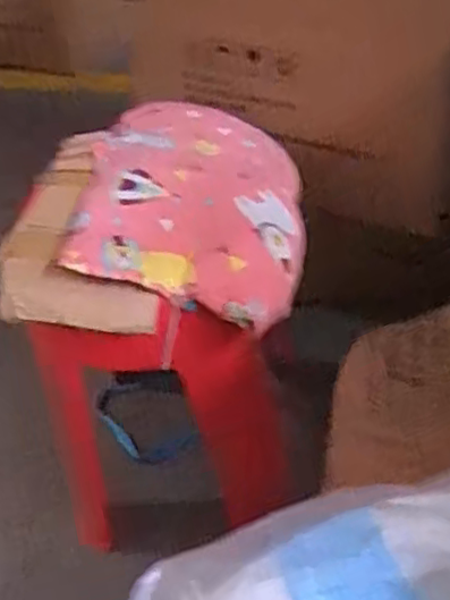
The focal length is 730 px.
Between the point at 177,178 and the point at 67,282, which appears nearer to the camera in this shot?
the point at 67,282

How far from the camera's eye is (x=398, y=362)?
109.5 centimetres

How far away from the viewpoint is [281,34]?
4.137ft

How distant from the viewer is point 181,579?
1.581 ft

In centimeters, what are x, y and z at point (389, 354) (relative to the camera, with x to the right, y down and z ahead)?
(25.1, 8.3, 110.0)

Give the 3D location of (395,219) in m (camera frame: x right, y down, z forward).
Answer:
(0.281, -0.132, 1.209)

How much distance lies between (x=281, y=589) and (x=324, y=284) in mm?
874

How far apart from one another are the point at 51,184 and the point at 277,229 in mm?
275

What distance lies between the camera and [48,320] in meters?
0.755

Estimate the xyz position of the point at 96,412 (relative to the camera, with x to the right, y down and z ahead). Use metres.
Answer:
(-0.227, 0.200, 1.301)

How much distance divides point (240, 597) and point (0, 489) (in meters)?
0.964

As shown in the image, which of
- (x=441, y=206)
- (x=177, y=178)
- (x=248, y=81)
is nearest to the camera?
(x=177, y=178)

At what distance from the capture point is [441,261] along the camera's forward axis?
1261 mm

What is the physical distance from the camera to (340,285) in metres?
1.295

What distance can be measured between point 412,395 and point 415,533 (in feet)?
2.182

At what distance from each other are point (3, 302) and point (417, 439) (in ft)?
2.113

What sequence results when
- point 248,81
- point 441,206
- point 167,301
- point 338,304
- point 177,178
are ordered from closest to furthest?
point 167,301, point 177,178, point 248,81, point 441,206, point 338,304

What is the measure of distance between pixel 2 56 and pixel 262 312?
5.977ft

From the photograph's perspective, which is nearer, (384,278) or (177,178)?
(177,178)

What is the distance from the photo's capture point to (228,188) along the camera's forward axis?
82.8 cm

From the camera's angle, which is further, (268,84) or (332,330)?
(332,330)

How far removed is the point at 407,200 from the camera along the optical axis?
118.5 cm

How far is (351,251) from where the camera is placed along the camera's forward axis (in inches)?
49.10
